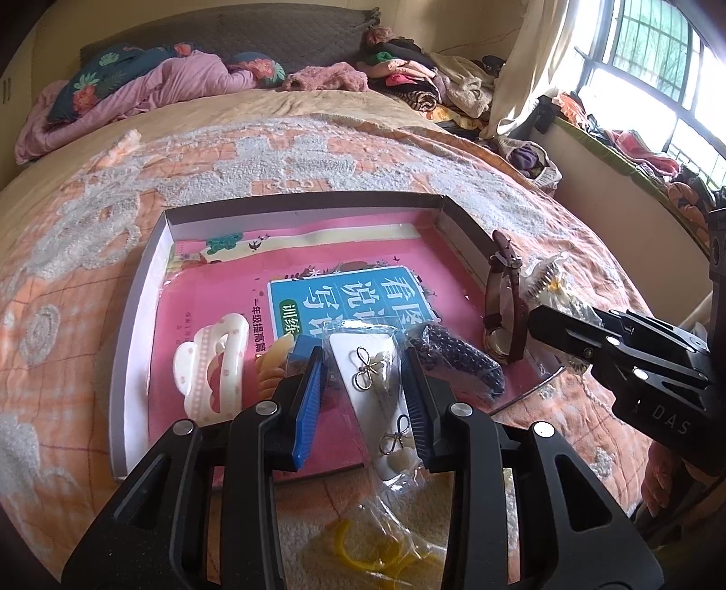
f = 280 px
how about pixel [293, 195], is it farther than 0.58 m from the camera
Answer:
no
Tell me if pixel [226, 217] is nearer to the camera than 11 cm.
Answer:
no
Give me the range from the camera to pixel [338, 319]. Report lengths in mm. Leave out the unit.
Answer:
198
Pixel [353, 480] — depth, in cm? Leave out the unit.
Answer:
13.0
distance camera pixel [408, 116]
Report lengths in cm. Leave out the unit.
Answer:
79.9
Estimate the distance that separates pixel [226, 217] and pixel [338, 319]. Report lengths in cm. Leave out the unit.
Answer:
14.7
